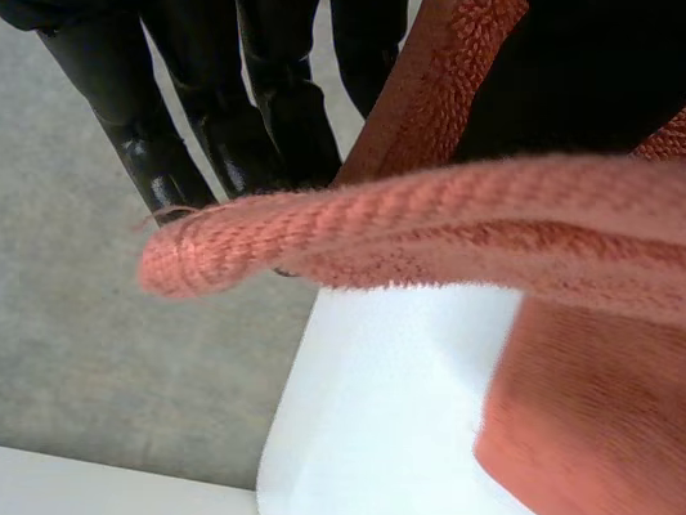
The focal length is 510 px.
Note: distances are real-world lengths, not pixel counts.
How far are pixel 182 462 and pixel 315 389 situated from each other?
233 millimetres

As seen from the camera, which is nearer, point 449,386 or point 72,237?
point 449,386

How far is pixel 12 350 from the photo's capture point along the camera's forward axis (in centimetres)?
54.2

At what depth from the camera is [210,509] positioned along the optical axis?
55.4cm

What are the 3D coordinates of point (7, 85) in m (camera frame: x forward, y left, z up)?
(0.509, 0.332, 0.170)

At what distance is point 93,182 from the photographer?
1.771 ft

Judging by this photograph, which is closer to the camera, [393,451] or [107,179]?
[393,451]

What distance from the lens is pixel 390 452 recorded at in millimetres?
316

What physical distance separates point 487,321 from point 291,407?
35.9 cm

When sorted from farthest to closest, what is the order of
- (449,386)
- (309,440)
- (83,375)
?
(83,375), (309,440), (449,386)

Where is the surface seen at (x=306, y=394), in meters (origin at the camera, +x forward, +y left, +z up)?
(0.523, 0.038, -0.144)

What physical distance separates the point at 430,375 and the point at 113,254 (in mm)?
402

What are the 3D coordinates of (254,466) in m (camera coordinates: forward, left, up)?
(0.630, 0.113, -0.266)

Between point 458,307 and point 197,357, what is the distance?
0.395 metres

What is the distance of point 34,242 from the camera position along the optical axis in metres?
0.533

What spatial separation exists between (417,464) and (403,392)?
0.054 meters

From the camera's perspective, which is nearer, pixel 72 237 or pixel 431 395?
pixel 431 395

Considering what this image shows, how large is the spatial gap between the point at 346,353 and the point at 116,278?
0.283 metres

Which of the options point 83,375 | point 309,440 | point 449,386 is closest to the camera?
point 449,386

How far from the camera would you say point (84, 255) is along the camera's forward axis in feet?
1.795

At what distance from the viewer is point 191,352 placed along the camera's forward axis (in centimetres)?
59.1

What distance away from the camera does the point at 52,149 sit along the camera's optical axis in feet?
1.724

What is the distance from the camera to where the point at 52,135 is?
1.719 ft
